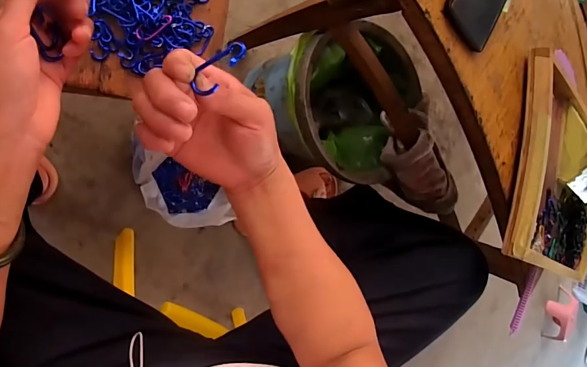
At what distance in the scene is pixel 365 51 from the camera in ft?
1.864

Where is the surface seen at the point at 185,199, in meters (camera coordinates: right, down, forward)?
(-0.210, 0.031, 0.773)

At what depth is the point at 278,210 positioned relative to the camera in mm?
344

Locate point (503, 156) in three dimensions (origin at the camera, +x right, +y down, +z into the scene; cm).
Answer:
(30.0, -4.9, 51.5)

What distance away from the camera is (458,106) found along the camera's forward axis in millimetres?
485

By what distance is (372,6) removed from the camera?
46.5 cm

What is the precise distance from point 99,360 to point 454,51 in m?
0.513

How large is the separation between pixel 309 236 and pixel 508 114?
37.2cm

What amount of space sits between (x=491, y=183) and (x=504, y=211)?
0.157ft

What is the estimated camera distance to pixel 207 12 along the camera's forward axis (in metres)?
0.475

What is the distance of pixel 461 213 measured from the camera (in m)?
1.424

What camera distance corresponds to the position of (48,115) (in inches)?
8.72

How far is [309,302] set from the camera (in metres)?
0.351

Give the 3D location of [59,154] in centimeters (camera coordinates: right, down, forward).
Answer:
(-42.0, -6.7, 65.4)

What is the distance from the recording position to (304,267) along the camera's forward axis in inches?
13.81
